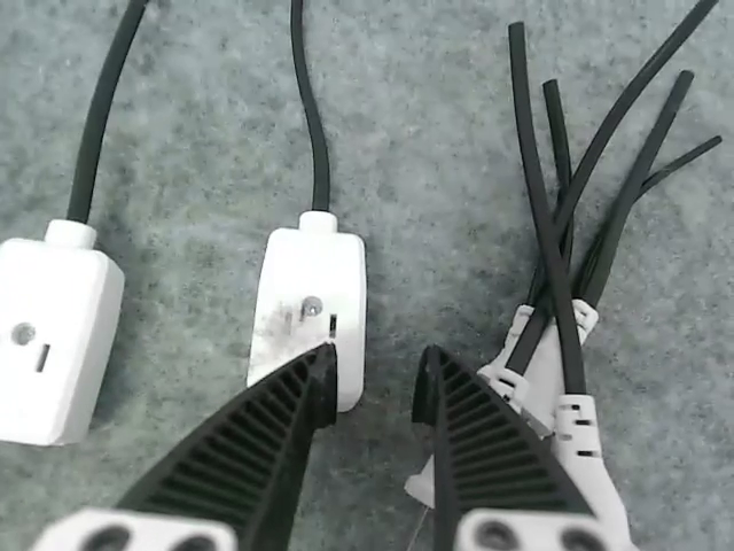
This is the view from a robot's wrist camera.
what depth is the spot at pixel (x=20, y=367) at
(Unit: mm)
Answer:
128 mm.
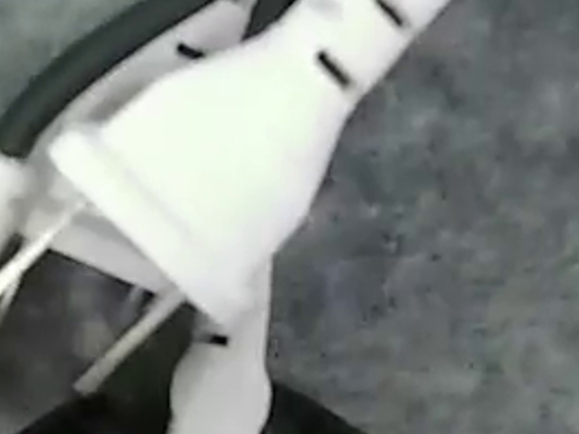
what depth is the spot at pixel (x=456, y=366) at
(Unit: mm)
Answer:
128 mm.
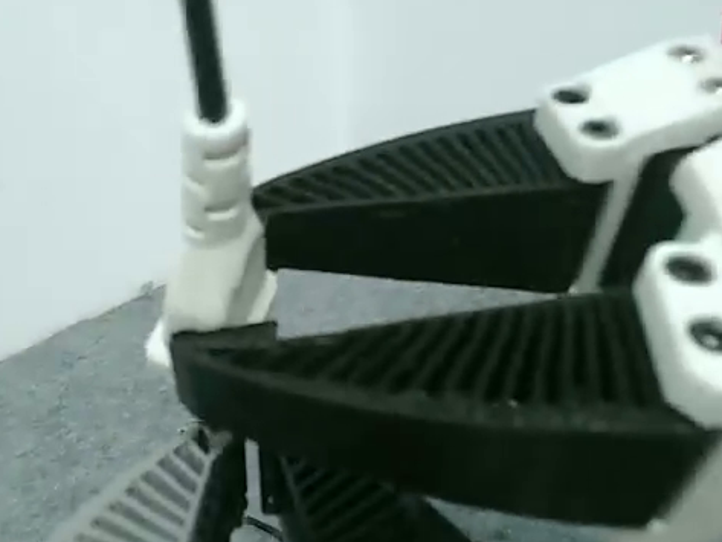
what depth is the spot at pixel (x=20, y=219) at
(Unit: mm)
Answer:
519 mm.
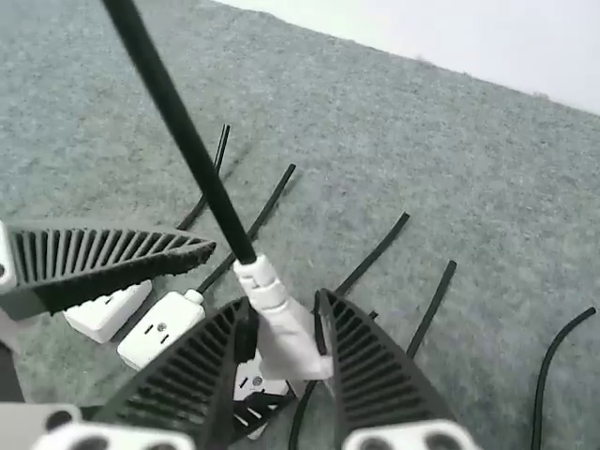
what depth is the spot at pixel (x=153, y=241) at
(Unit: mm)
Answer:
143 mm.
